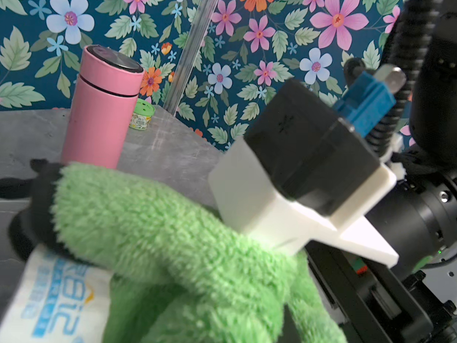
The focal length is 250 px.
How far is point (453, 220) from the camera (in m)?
0.137
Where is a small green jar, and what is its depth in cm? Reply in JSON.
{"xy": [142, 115], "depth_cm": 60.1}
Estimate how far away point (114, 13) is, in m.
0.560
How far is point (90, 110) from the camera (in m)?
0.285
